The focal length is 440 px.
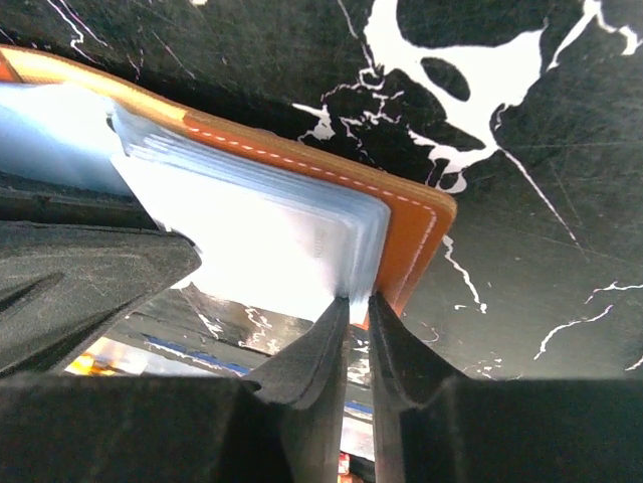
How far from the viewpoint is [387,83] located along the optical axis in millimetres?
75

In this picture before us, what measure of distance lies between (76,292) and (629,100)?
13.2 centimetres

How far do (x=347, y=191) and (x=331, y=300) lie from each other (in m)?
0.06

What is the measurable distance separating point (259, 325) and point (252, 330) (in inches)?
0.57

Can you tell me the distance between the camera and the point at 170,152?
0.10 m

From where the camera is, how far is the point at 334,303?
136mm

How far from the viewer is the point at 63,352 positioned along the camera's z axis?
0.13 metres

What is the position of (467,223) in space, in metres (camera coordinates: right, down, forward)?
(0.035, -0.004, 0.100)

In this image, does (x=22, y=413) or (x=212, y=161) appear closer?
(x=22, y=413)

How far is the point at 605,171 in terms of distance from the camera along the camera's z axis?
7.4 centimetres

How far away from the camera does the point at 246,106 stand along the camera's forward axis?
92 mm

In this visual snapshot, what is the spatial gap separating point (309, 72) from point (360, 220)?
3.4 cm

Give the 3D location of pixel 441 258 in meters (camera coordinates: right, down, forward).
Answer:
(0.033, 0.005, 0.117)

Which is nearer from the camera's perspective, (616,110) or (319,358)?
(616,110)

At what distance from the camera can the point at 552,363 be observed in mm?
153

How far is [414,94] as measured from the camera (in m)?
0.07

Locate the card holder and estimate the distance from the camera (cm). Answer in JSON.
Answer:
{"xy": [407, 231], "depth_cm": 10.2}

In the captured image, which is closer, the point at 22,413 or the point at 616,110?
the point at 22,413
